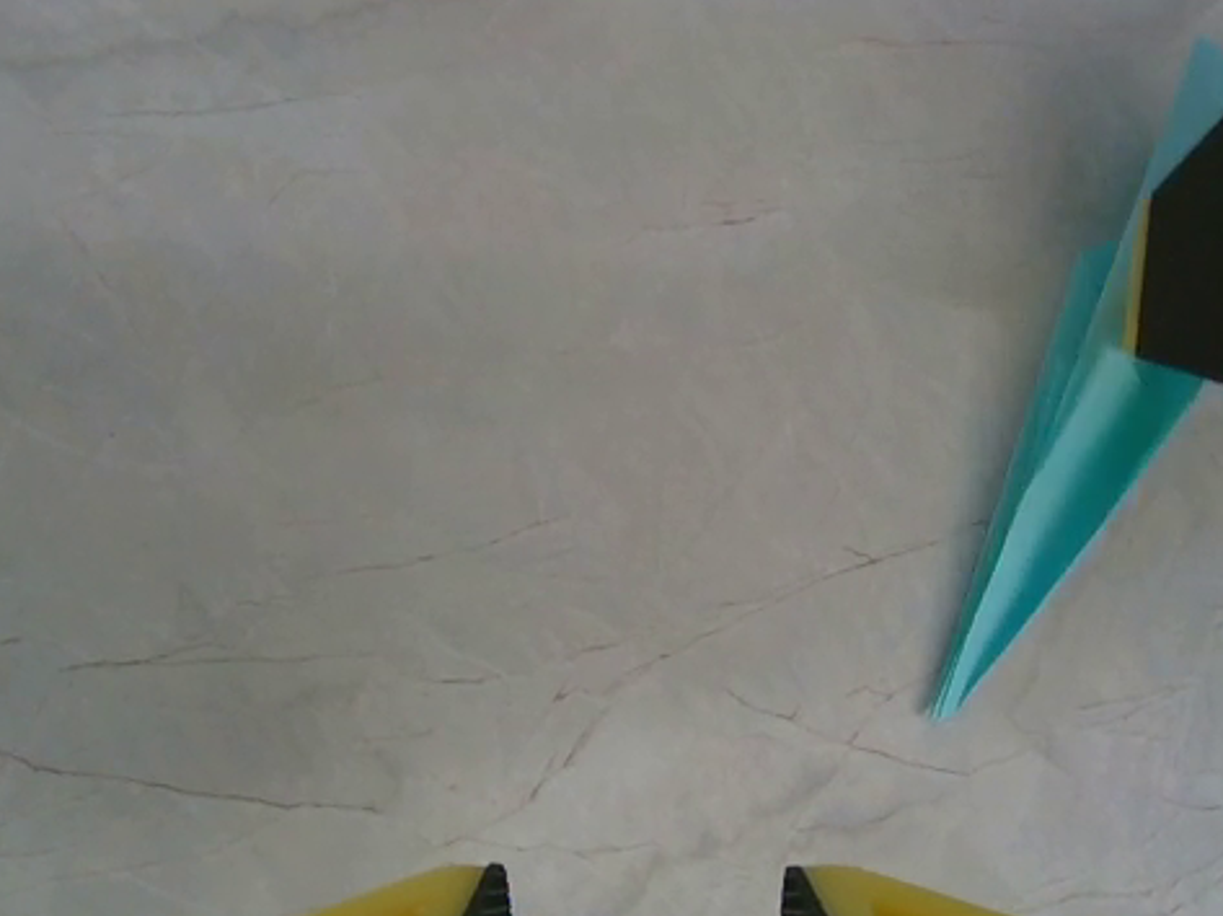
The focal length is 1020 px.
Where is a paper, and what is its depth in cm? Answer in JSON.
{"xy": [1107, 407], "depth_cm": 23.6}
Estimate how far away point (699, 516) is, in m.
0.208
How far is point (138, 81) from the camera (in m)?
0.182
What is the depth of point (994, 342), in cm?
24.5
